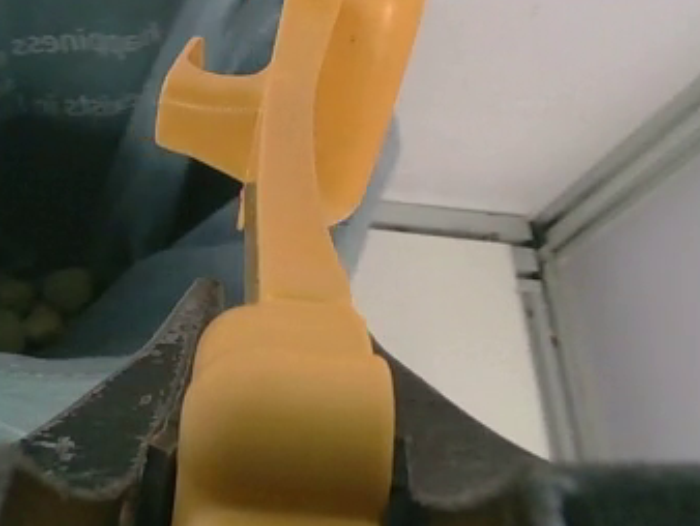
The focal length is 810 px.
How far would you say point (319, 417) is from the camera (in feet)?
0.254

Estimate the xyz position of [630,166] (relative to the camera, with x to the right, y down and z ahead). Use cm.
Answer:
(20.5, -7.2, 61.2)

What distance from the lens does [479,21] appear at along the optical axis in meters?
0.467

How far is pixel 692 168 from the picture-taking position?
0.578 meters

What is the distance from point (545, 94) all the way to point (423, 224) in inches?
6.27

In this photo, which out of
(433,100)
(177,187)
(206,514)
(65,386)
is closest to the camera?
(206,514)

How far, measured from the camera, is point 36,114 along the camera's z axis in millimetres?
417

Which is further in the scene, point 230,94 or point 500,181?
point 500,181

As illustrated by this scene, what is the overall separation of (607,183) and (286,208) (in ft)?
1.854

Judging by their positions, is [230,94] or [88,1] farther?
[88,1]

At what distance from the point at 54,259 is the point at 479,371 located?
0.318 m

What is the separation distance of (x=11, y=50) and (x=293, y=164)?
31.8cm

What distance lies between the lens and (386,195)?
0.650 meters

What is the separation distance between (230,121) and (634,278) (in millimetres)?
533

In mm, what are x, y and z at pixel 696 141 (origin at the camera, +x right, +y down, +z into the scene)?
(235, -83, 568)

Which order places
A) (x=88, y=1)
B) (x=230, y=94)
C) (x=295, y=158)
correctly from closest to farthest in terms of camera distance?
(x=295, y=158)
(x=230, y=94)
(x=88, y=1)

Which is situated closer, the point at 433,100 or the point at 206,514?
the point at 206,514

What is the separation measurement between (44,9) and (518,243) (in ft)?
1.467

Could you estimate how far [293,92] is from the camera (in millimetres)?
141

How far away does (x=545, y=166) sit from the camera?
0.632m

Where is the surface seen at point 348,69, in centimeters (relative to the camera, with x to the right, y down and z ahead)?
(0.0, -4.3, 17.9)

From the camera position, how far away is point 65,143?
43.3 centimetres

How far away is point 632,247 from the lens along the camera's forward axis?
0.630m
